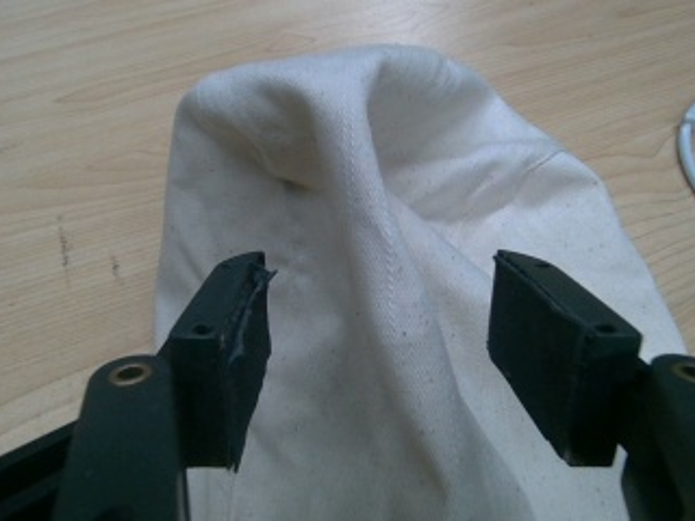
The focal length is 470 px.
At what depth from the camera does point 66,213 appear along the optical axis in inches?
8.83

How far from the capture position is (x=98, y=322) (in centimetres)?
19.9

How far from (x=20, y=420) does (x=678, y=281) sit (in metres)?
0.296

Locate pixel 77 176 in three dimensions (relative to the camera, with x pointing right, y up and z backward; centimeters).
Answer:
(-13.9, 4.3, -23.5)

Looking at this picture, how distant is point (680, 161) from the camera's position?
26.8cm

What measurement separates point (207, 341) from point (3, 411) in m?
0.165

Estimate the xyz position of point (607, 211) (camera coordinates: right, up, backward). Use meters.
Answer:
(0.109, 0.021, -0.202)

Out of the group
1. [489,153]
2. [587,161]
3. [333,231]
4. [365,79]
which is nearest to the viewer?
[365,79]

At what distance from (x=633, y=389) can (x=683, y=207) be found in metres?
0.229

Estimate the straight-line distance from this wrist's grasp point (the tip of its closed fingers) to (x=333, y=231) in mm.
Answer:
31

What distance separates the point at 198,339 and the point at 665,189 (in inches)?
10.78

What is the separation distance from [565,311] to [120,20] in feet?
1.072

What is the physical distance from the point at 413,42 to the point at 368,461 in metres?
0.267

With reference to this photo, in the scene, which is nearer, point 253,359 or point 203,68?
point 253,359

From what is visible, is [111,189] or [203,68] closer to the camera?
[111,189]

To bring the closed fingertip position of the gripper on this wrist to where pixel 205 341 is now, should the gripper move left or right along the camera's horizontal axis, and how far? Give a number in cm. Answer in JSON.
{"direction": "left", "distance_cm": 2.7}

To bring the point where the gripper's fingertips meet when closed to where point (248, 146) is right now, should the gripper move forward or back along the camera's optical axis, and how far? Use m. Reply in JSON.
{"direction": "forward", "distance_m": 0.026}

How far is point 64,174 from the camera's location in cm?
23.5

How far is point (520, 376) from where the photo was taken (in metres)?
0.091

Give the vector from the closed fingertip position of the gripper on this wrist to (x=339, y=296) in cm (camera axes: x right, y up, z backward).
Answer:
(-0.8, -0.3, -2.7)

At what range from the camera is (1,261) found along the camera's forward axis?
0.688ft

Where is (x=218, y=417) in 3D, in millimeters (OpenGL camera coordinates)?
(-20, -24, -72)

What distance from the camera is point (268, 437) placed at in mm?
144

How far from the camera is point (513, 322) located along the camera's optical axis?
93mm

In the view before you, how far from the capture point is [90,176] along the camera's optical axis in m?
0.236

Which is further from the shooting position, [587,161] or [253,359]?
[587,161]

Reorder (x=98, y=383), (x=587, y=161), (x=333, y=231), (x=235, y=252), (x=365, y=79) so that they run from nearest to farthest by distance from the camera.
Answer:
(x=98, y=383) → (x=365, y=79) → (x=333, y=231) → (x=235, y=252) → (x=587, y=161)
